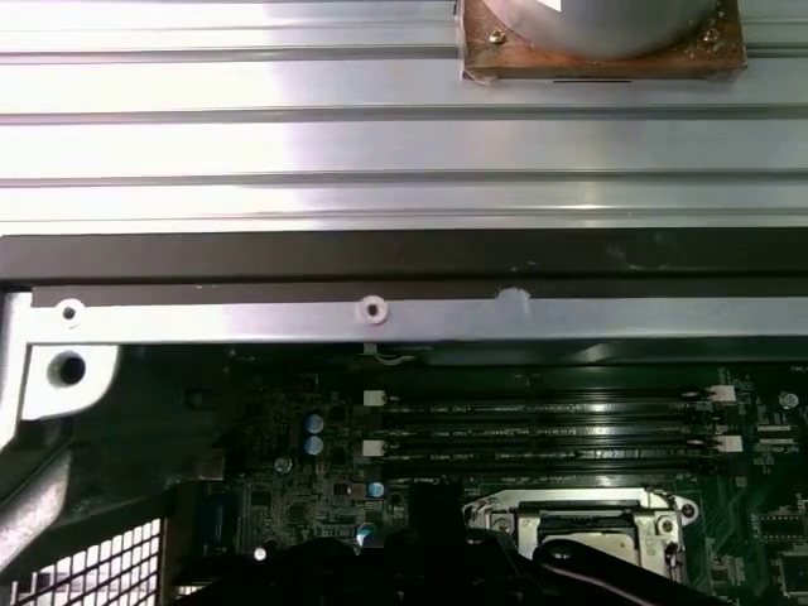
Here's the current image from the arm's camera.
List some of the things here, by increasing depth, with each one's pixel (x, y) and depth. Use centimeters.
green computer motherboard: [338, 453]; 22.3 cm
copper block with metal cylinder: [561, 39]; 27.3 cm

